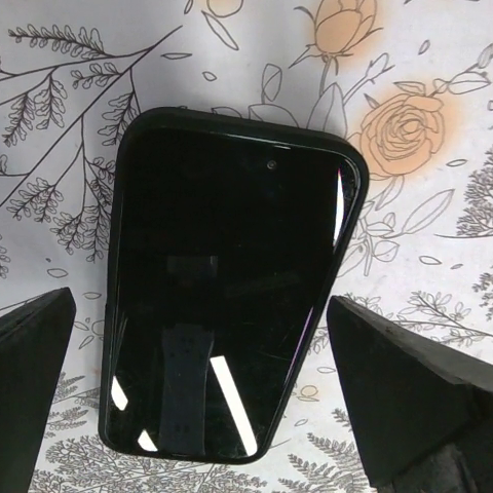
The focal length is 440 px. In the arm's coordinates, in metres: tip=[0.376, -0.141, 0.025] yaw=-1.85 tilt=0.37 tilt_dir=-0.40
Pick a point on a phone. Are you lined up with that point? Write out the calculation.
Phone: at (228, 233)
Going straight down, the gripper lands at: (195, 300)
Offset right in the image ≈ 0.010 m
Offset up in the image ≈ 0.027 m
Image right, in the arm's axes = (cos(yaw), sin(yaw)) = (cos(-1.85), sin(-1.85)) = (-0.276, -0.961)
Image up, in the arm's axes = (-sin(yaw), cos(yaw)) = (0.961, -0.276)
Move = offset right × image right + offset up × image up = 0.010 × (-0.276, -0.961) + 0.027 × (0.961, -0.276) = (0.023, -0.017) m
Goal = tip + move = (0.376, -0.141) + (0.023, -0.017) = (0.399, -0.158) m
Length of the move = √(0.023² + (-0.017)²) = 0.029 m
Lined up (within 0.02 m)? 0.029 ≥ 0.02, so no
